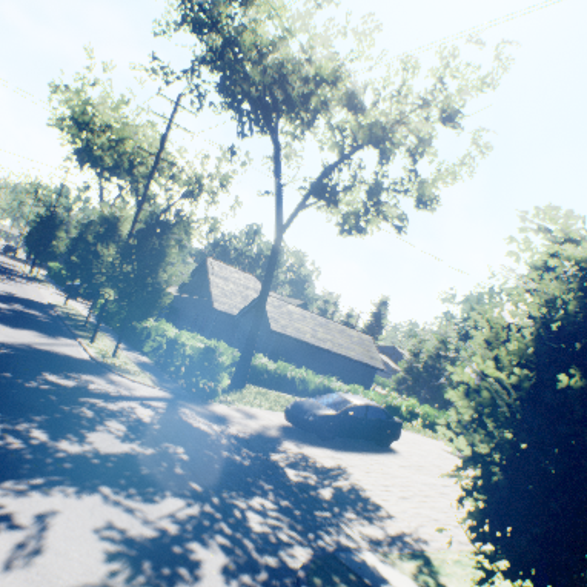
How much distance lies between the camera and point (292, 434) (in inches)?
686

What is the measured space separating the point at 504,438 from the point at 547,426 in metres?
0.49

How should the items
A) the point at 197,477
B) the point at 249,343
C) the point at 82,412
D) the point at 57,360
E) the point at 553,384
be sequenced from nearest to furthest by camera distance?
the point at 553,384
the point at 197,477
the point at 82,412
the point at 57,360
the point at 249,343

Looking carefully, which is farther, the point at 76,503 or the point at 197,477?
the point at 197,477

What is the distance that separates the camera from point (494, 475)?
6.07 metres

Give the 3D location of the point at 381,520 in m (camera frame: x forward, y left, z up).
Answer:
(11.78, -2.11, -5.54)

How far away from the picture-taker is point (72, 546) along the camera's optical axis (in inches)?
238

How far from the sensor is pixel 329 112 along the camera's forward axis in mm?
30710

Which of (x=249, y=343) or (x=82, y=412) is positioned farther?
(x=249, y=343)

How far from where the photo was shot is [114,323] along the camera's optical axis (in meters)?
30.4

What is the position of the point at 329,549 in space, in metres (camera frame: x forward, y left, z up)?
(8.92, -0.65, -4.79)

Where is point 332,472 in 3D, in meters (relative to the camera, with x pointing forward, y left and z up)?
(14.35, -1.12, -5.35)

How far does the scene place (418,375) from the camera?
7723 cm

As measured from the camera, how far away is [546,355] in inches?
211

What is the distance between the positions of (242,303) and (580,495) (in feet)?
132

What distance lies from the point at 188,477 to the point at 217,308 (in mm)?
32425

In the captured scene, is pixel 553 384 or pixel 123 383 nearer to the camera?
pixel 553 384

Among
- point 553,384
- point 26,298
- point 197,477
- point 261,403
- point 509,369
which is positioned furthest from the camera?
point 26,298

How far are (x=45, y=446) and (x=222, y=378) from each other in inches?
417

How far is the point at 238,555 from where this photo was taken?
24.7ft

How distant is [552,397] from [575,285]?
126cm

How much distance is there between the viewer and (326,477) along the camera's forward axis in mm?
13769

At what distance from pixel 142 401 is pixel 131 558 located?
8955 mm
